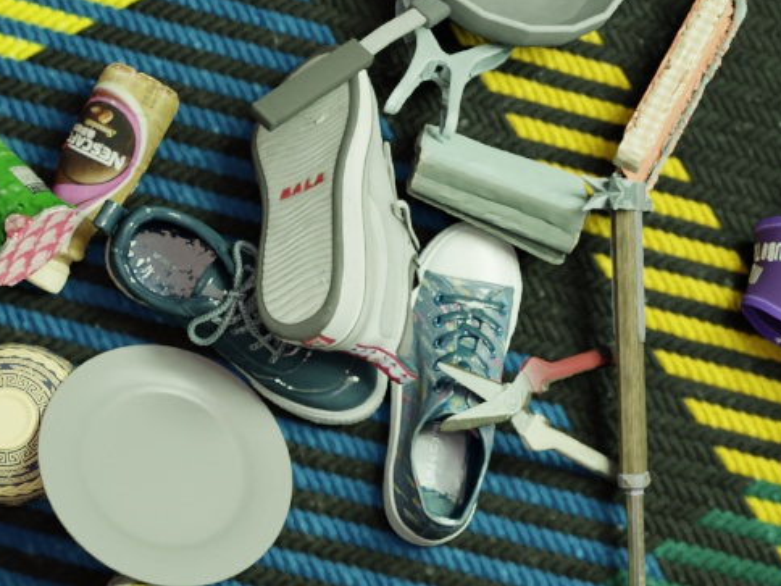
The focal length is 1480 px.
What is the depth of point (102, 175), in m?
1.022
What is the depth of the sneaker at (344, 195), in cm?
103.9
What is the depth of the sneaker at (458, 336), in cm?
103.9
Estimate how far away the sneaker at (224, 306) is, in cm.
102.9
